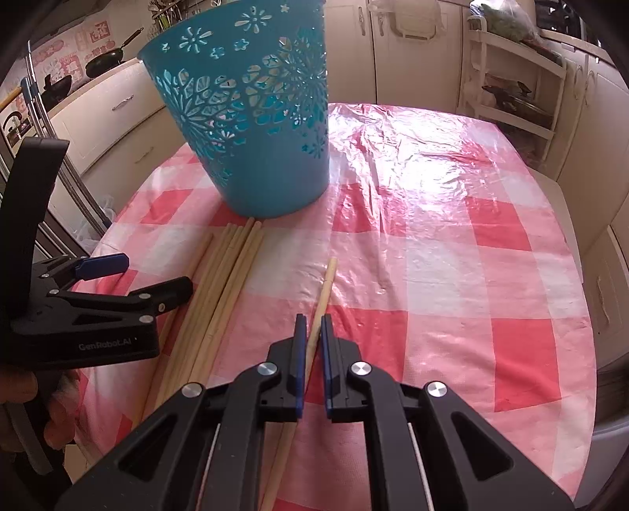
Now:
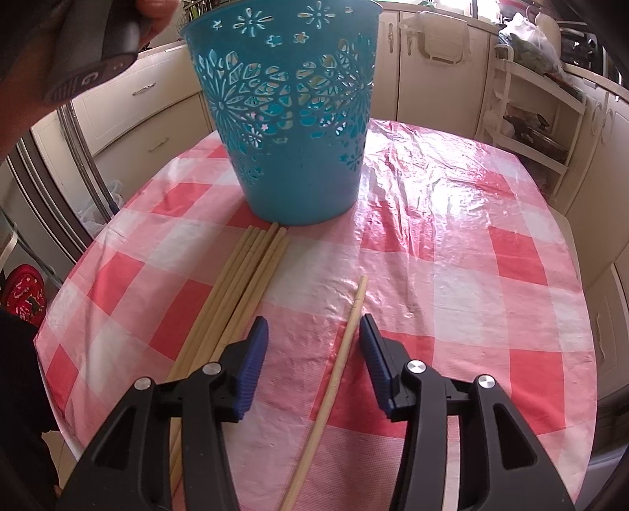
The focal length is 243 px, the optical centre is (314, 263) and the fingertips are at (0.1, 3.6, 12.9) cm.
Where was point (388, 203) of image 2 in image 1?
[359, 184]
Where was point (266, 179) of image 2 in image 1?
[235, 179]
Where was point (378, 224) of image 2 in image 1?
[349, 206]
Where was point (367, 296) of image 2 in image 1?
[339, 277]
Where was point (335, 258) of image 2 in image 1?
[307, 243]
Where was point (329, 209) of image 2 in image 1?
[300, 198]
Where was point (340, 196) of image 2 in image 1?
[309, 184]
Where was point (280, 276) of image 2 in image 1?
[258, 267]
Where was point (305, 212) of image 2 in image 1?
[277, 204]
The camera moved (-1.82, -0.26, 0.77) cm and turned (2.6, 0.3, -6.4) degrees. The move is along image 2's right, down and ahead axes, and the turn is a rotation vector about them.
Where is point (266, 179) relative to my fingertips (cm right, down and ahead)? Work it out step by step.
Same point in image 1: (235, 179)
Lens distortion: too large to triangulate
Depth by eye ≈ 15.1 cm
Right of the camera ≈ -3.2 cm
Down from the camera ≈ -5.5 cm
Offset = (right, down, depth) − fingertips = (-3.2, -5.5, 15.1) − (0.1, 3.6, 12.9) = (-3.3, -9.1, 2.2) cm
Between the fingers? no
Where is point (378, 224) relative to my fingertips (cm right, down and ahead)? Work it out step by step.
Same point in image 1: (349, 206)
Lens distortion: small
Corrected for the turn = (349, 206) rotated by (-2.6, -0.3, 6.4) degrees = (353, 222)
Shift in x = 353 − 378 = -25 px
Pixels from centre = 353 − 314 = 39 px
Depth = (focal length × move right − pixels from centre × move ahead) ÷ shift = (243 × (-1.82) − 39 × 0.77) ÷ (-25) = (-442.26 − 30.03) ÷ (-25) = -472.29 ÷ (-25) = 18.9 cm
Right of the camera = (x − centre x) × depth ÷ focal length = (378 − 314) × 18.9 ÷ 243 = 5.0 cm
Down from the camera = (y − centre y) × depth ÷ focal length = (224 − 263) × 18.9 ÷ 243 = -3.0 cm
Offset = (right, down, depth) − fingertips = (5.0, -3.0, 18.9) − (0.1, 3.6, 12.9) = (4.9, -6.6, 6.0) cm
Between the fingers? no
